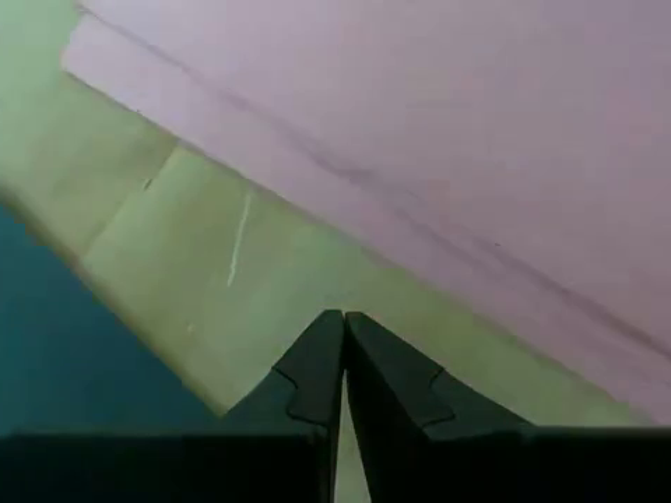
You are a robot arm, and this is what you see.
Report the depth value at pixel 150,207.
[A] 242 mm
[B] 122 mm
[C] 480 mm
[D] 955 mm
B
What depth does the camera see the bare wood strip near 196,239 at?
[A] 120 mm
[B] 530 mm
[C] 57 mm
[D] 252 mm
A
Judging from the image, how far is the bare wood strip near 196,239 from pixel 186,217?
7 mm
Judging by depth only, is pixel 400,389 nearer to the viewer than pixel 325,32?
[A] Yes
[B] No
A
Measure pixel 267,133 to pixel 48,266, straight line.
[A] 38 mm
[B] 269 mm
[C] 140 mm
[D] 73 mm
D
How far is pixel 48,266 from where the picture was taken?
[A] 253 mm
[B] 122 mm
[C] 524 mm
B
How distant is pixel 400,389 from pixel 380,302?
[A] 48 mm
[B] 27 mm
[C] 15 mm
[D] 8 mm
A
